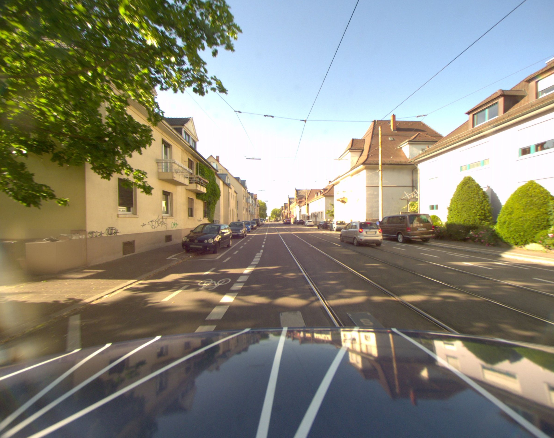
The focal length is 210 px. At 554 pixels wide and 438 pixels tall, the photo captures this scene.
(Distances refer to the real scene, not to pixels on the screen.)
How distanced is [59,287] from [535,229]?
1793 centimetres

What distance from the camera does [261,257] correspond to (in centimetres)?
975

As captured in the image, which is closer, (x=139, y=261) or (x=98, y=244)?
(x=98, y=244)

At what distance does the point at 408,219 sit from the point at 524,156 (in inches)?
288

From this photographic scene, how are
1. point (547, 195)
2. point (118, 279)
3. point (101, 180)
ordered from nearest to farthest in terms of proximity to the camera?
point (118, 279)
point (101, 180)
point (547, 195)

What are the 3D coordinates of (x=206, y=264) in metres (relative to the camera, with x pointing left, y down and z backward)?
(2.81, 1.86, -8.65)

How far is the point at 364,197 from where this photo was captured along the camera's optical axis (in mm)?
27158

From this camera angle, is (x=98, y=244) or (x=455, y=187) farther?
(x=455, y=187)

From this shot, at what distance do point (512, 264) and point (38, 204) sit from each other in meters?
15.4

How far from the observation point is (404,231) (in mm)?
13440

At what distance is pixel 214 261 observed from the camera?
9.36 meters

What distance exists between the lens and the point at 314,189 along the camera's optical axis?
3050 inches

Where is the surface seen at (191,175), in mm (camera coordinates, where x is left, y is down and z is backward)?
(6894, -3504, -17485)

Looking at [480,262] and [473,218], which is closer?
[480,262]

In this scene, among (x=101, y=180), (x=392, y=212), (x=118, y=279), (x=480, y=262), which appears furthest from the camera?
(x=392, y=212)

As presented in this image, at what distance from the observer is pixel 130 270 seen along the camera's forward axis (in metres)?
7.66

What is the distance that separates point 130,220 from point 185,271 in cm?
424

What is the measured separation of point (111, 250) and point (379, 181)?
2750 cm

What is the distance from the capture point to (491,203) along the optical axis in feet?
42.5

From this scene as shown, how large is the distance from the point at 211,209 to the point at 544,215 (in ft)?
73.5

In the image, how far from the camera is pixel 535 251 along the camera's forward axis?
9066 millimetres

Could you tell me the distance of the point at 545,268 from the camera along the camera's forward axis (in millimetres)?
6856

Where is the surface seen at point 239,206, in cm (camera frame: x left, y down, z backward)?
(811, -277, -4723)
